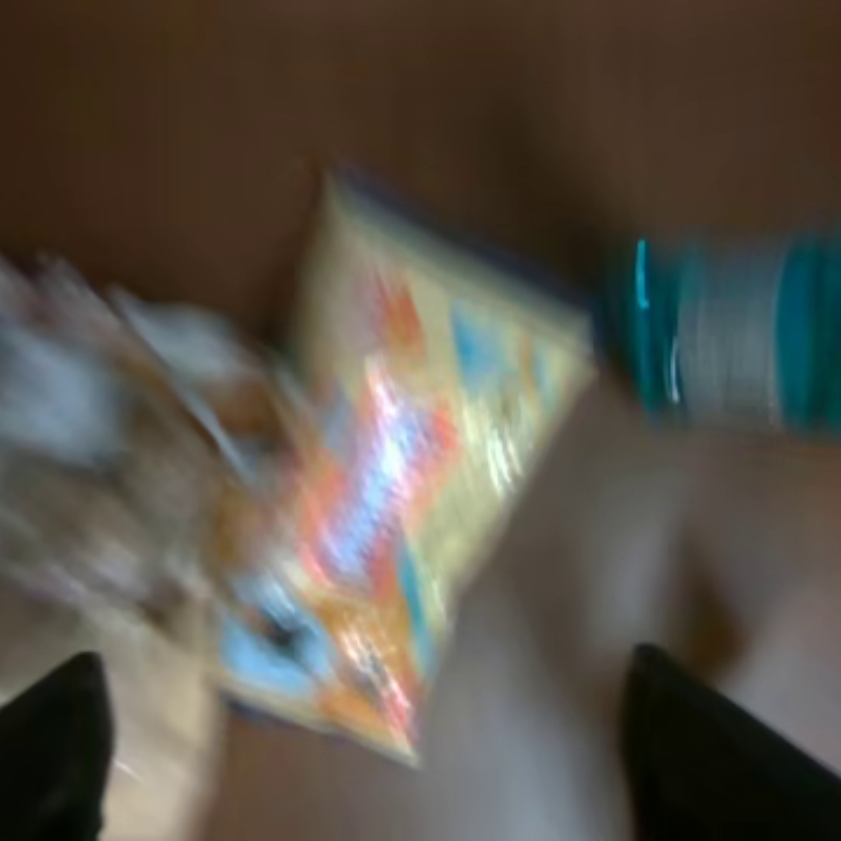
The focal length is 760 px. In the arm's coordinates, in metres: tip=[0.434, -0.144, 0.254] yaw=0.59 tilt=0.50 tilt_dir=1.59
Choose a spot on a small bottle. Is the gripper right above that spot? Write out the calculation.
Small bottle: at (793, 335)
Going straight down, the gripper lands at: (210, 479)
Gap right in the image ≈ 0.229 m
Gap up in the image ≈ 0.063 m
Image right, in the arm's axes = (cos(yaw), sin(yaw)) = (cos(0.59), sin(0.59)) = (0.831, 0.556)
Image up, in the arm's axes = (-sin(yaw), cos(yaw)) = (-0.556, 0.831)
Move = gap right × image right + gap up × image up = 0.229 × (0.831, 0.556) + 0.063 × (-0.556, 0.831) = (0.155, 0.180) m
New position = tip + move = (0.434, -0.144) + (0.155, 0.180) = (0.589, 0.036) m
Distance to move = √(0.155² + 0.180²) = 0.238 m
Lined up (within 0.02 m)? 0.238 ≥ 0.02, so no
